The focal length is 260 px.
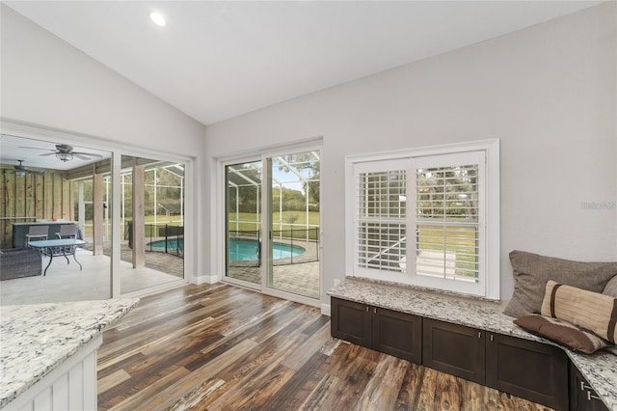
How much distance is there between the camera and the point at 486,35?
2307 mm

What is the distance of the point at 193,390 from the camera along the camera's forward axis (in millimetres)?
1934

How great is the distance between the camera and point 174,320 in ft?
10.00

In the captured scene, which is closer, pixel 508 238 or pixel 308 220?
pixel 508 238

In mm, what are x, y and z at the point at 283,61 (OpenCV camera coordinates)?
(-272, -1593, 2826)

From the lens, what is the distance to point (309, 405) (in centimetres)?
179

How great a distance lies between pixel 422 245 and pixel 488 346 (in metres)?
0.96

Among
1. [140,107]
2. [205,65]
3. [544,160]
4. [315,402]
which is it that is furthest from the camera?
[140,107]

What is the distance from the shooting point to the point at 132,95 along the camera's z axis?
3518 millimetres

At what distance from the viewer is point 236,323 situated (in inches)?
117

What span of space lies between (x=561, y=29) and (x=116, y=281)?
5.54 meters

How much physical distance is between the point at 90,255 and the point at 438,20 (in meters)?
4.82

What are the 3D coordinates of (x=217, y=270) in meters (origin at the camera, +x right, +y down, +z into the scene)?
(-1.64, 1.17, 4.59)

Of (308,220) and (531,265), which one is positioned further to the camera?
(308,220)

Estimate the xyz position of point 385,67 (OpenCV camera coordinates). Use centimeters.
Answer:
(84, -152, 280)

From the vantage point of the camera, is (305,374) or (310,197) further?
(310,197)

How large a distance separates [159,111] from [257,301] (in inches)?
125

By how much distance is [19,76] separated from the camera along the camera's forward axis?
2.56m

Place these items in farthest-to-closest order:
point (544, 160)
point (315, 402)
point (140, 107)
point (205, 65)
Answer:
point (140, 107) → point (205, 65) → point (544, 160) → point (315, 402)

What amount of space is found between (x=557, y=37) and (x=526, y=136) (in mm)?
813

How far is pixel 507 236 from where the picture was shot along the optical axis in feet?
7.47

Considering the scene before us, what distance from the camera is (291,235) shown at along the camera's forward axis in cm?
408

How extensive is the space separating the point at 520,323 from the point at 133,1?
413 cm
